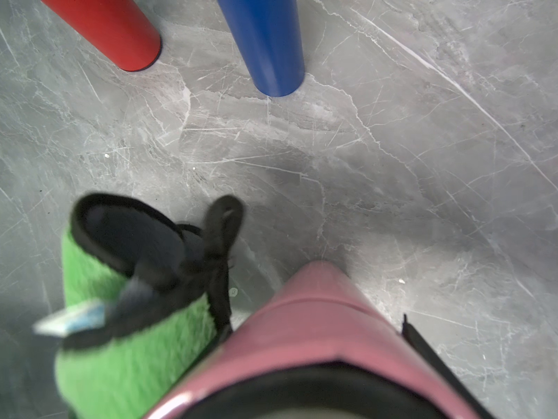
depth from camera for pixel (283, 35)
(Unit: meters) 0.189
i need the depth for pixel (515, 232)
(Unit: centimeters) 20.8
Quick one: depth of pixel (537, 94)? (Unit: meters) 0.218
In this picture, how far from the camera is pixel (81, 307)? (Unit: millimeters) 116
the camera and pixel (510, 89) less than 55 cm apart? Yes.
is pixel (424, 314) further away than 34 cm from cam No.
